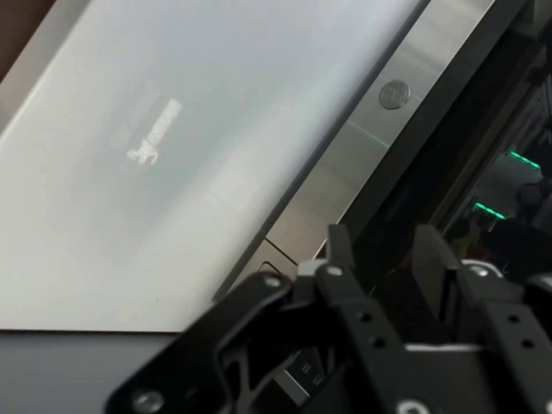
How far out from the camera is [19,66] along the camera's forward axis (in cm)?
24.7

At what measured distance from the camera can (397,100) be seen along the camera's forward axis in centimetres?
40.8

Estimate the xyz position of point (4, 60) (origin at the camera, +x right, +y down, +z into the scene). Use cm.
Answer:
(-15.4, -8.4, 25.3)

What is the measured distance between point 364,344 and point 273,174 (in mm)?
347

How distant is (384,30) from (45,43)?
0.31 m

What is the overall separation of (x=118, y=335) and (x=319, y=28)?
33.0 centimetres

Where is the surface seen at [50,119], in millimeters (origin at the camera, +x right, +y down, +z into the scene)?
(-130, -51, 255)

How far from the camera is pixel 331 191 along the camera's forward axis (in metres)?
0.42

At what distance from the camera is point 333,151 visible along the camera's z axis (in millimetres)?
429

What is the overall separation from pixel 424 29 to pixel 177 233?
31.0 cm

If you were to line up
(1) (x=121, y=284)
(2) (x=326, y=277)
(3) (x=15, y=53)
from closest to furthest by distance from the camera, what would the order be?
1. (2) (x=326, y=277)
2. (3) (x=15, y=53)
3. (1) (x=121, y=284)

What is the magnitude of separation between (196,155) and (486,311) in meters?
0.28

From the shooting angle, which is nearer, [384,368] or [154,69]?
[384,368]

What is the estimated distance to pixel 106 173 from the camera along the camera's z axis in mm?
301

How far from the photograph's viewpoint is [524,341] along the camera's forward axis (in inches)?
3.37

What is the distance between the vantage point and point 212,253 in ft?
1.41

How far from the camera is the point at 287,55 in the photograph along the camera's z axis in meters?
0.35

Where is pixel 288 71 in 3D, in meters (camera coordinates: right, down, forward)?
(0.011, -0.117, 0.364)

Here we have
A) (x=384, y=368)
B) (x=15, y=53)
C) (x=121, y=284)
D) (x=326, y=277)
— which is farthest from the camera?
(x=121, y=284)

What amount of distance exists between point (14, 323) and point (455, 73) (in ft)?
1.39

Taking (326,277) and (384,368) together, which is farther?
(326,277)

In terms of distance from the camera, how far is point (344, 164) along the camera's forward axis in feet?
1.38
